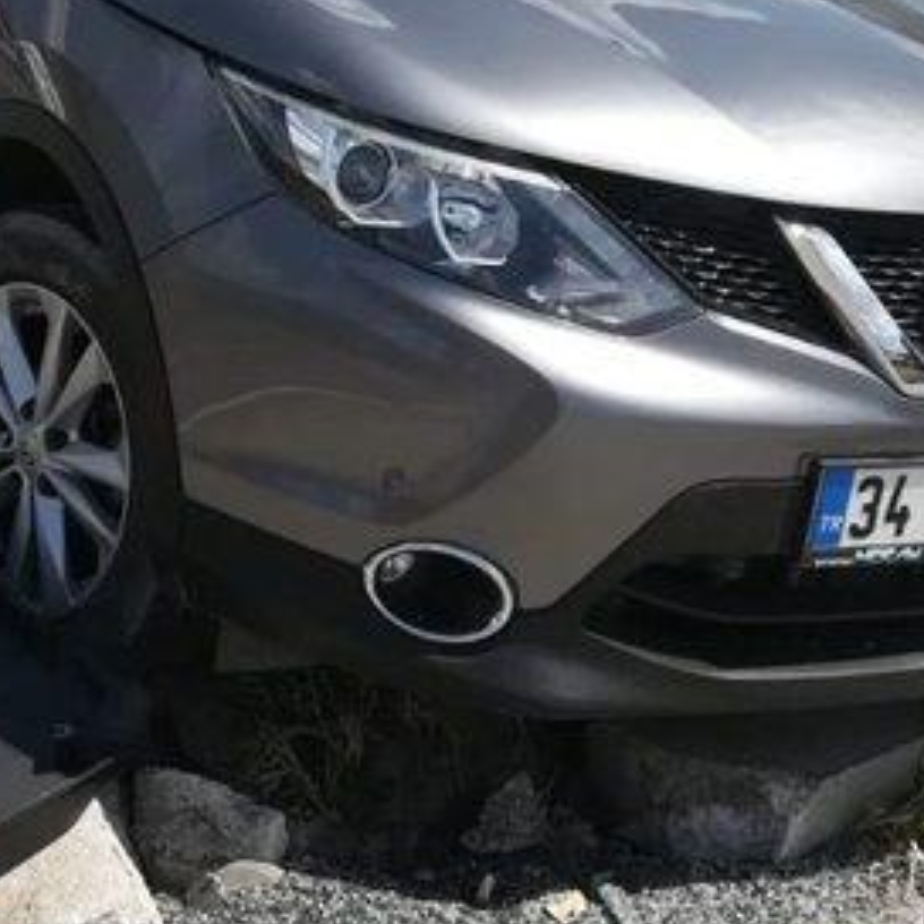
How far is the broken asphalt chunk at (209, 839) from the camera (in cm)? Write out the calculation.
Edge pixels: (128, 831), (289, 831)
Actual size ~ 21.8 cm
Size in pixels = 289 - 128 = 161 px
Focal length ~ 2220 px
Depth = focal length * actual size / size in pixels = 2220 * 21.8 / 161 = 300.6 cm
